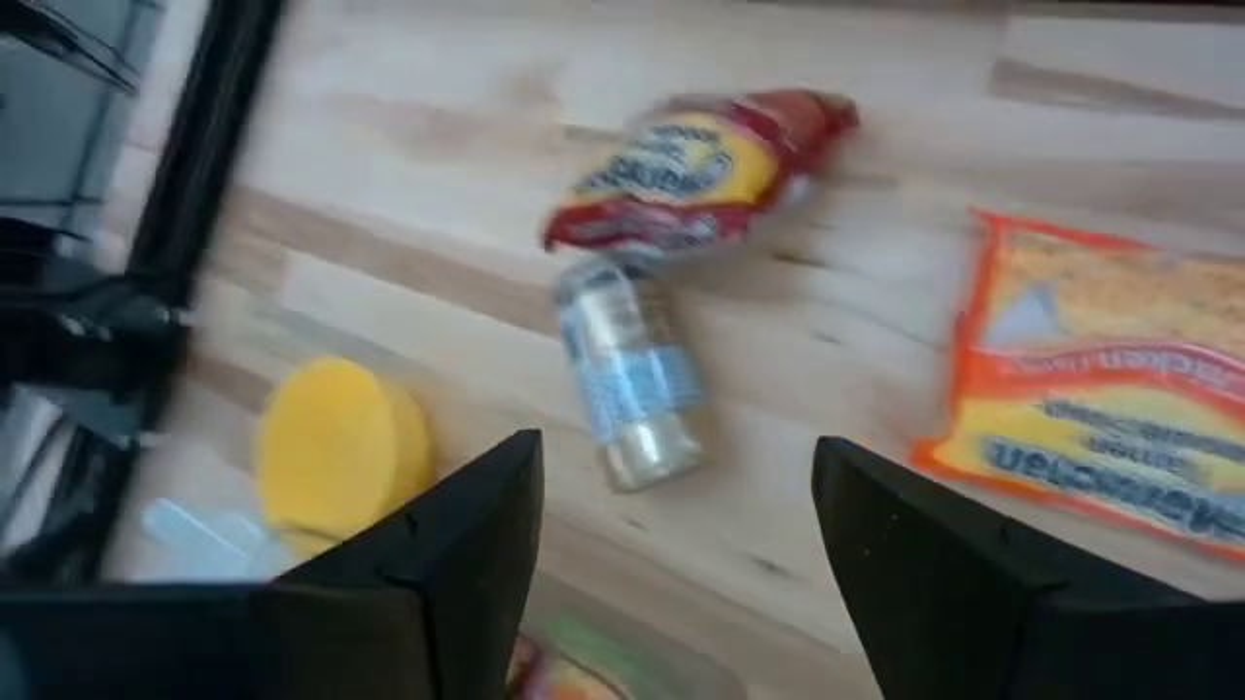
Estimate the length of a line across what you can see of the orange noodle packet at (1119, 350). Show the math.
Real size ≈ 10.9 cm
Edge pixels: (1076, 511), (1147, 248)
Size in pixels = √((1147 - 1076)² + (511 - 248)²) = 272 px
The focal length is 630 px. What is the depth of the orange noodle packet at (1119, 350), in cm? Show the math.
Distance = focal length · real size / size in pixels = 630 · 10.9 / 272 = 25.2 cm
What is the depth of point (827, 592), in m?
0.303
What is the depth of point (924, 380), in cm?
29.7
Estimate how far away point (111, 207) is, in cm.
60.4
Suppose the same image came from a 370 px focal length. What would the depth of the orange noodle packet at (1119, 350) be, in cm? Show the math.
Distance = focal length · real size / size in pixels = 370 · 10.9 / 272 = 14.8 cm
